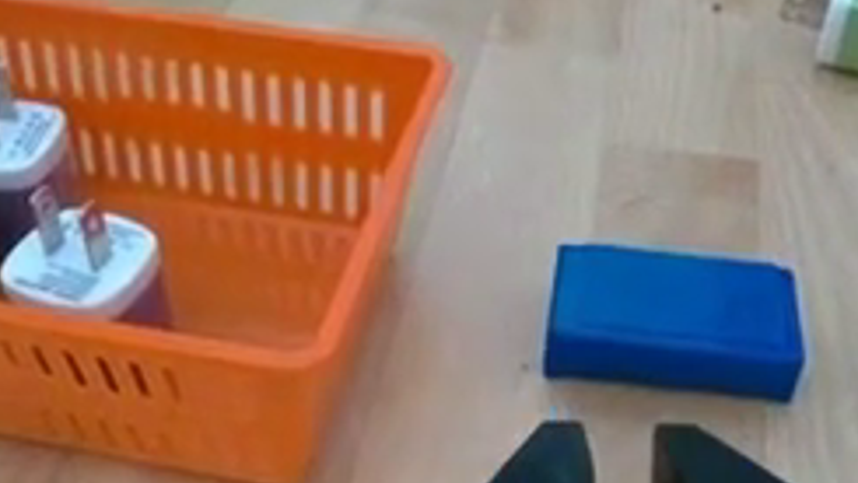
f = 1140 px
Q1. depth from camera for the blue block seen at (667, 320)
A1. 27.5 centimeters, roughly.

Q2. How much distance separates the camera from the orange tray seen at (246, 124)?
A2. Estimated at 30.2 centimeters.

